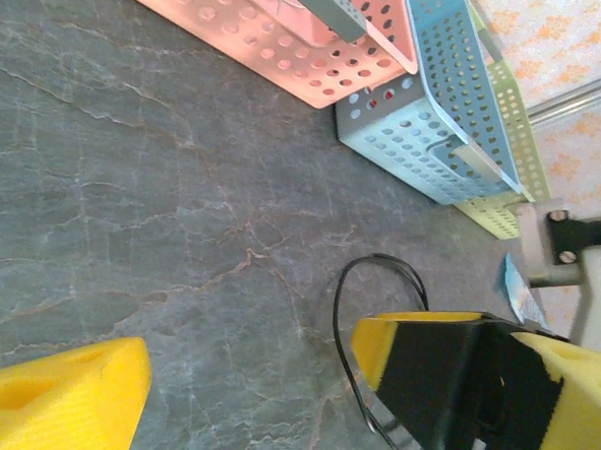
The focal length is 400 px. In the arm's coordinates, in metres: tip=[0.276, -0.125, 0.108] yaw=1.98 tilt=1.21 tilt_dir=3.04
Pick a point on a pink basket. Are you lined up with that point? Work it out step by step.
Pink basket: at (227, 3)
Where the gripper would land if lowered vertically: (120, 382)
Gap right in the picture ≈ -0.007 m, ignoring height (the point only appears right of the landing spot because of the viewpoint)
Gap up in the picture ≈ 0.177 m
Picture right, in the arm's axes = (cos(yaw), sin(yaw)) = (cos(1.98), sin(1.98)) = (-0.398, 0.917)
Picture up, in the arm's axes = (-sin(yaw), cos(yaw)) = (-0.917, -0.398)
Move = gap right · picture right + gap up · picture up = -0.007 · (-0.398, 0.917) + 0.177 · (-0.917, -0.398) = (-0.160, -0.077) m
Goal = tip + move = (0.276, -0.125) + (-0.160, -0.077) = (0.116, -0.202) m
Length of the move = √((-0.160)² + (-0.077)²) = 0.178 m
Lined up (within 0.02 m)? 0.178 ≥ 0.02, so no
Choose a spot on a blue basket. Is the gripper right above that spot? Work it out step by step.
Blue basket: at (430, 127)
Where the gripper would land if lowered vertically: (120, 382)
Gap right in the picture ≈ 0.151 m
Gap up in the picture ≈ 0.178 m
Picture right, in the arm's axes = (cos(yaw), sin(yaw)) = (cos(1.98), sin(1.98)) = (-0.398, 0.917)
Picture up, in the arm's axes = (-sin(yaw), cos(yaw)) = (-0.917, -0.398)
Move = gap right · picture right + gap up · picture up = 0.151 · (-0.398, 0.917) + 0.178 · (-0.917, -0.398) = (-0.223, 0.068) m
Goal = tip + move = (0.276, -0.125) + (-0.223, 0.068) = (0.053, -0.057) m
Length of the move = √((-0.223)² + 0.068²) = 0.233 m
Lined up (within 0.02 m)? 0.233 ≥ 0.02, so no
